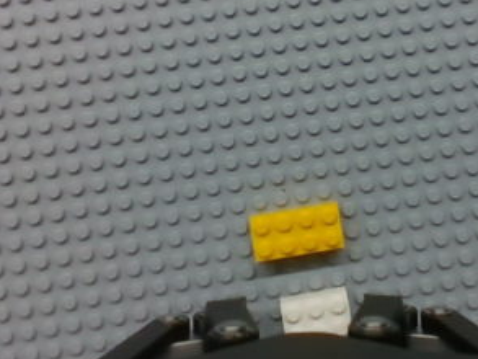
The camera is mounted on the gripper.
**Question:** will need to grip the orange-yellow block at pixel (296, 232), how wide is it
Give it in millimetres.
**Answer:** 16 mm

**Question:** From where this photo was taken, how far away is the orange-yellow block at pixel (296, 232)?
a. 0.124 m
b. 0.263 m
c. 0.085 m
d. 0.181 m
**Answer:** b. 0.263 m

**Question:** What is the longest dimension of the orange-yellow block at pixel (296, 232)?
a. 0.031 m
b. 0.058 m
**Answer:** a. 0.031 m

